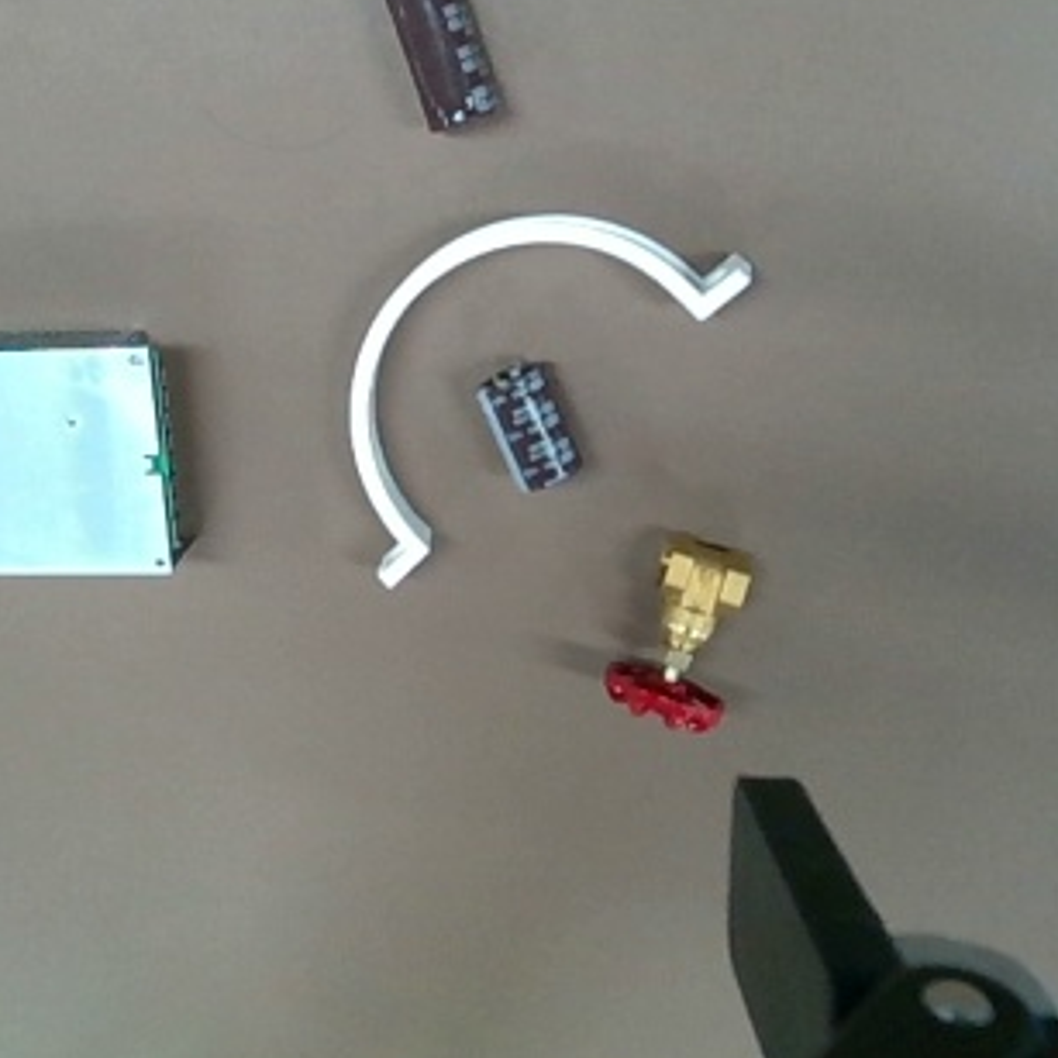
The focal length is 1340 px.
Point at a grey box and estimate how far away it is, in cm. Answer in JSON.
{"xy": [15, 449], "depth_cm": 55.6}
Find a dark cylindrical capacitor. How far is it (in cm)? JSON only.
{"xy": [429, 1], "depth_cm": 50.5}
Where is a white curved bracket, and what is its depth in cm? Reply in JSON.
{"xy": [697, 294], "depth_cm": 52.2}
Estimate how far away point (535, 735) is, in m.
0.600
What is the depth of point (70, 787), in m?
0.631
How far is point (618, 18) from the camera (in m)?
0.524
